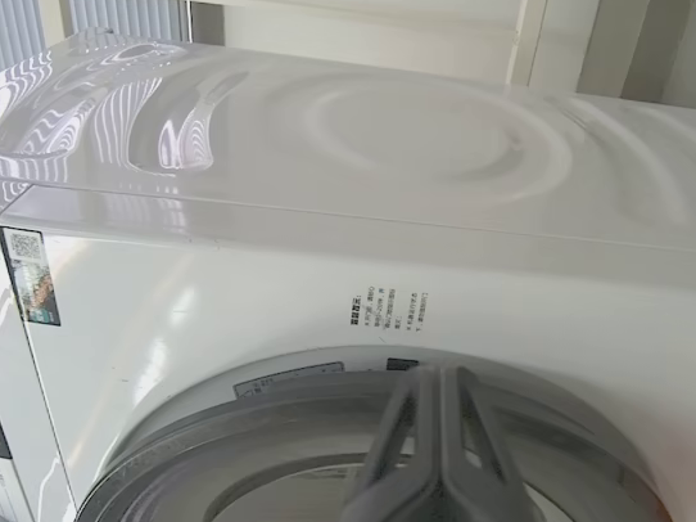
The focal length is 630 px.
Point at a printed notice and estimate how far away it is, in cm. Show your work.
Location: (388, 307)
Edge pixels: (349, 304), (426, 312)
Size in pixels = √((426 - 349)² + (312 - 304)²) = 77 px
True size ≈ 5.2 cm
Depth = focal length × true size / size in pixels = 630 × 5.2 / 77 = 42.5 cm
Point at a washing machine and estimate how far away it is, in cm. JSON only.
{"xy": [166, 243], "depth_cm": 39.5}
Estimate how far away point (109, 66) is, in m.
0.672
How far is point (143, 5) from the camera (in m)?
1.304
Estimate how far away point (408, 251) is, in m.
0.413
